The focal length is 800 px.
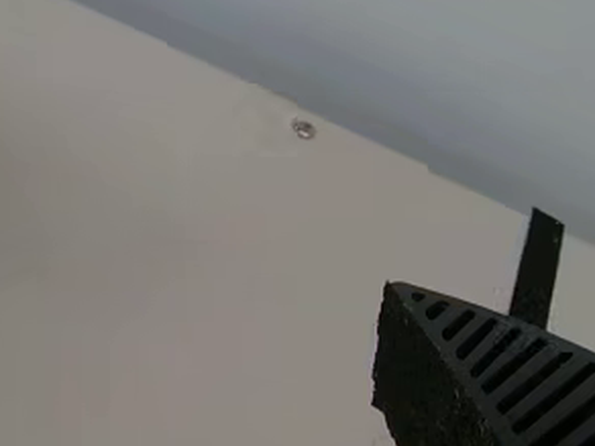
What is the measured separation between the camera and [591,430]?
3.39 inches

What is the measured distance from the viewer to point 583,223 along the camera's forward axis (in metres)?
0.596

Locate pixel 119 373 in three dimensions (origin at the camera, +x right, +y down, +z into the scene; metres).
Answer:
(-0.088, 0.074, 0.386)

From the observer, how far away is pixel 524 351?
0.100 metres

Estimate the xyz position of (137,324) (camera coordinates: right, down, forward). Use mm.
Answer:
(-82, 52, 406)

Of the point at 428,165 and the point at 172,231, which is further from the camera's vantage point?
the point at 428,165

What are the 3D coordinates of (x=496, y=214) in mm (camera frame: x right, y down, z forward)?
(125, -4, 542)

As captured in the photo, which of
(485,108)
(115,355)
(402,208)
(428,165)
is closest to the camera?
(115,355)

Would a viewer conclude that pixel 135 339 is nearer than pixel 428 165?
Yes

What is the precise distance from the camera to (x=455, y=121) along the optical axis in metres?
0.570

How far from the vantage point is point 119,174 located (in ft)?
1.509

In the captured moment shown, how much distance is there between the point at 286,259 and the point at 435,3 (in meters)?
0.186

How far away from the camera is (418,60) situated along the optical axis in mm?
548

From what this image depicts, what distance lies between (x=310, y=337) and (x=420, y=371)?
13.05 inches

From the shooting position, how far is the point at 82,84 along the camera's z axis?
0.491m

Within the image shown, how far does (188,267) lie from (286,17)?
0.664 feet

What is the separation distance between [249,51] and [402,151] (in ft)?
0.423

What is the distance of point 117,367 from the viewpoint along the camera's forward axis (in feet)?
1.272

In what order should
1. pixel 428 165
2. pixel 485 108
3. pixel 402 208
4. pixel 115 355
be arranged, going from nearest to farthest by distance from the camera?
1. pixel 115 355
2. pixel 402 208
3. pixel 485 108
4. pixel 428 165

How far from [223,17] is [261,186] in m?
0.141

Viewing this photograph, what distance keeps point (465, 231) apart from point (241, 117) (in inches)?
6.19

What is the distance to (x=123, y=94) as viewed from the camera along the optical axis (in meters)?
0.498
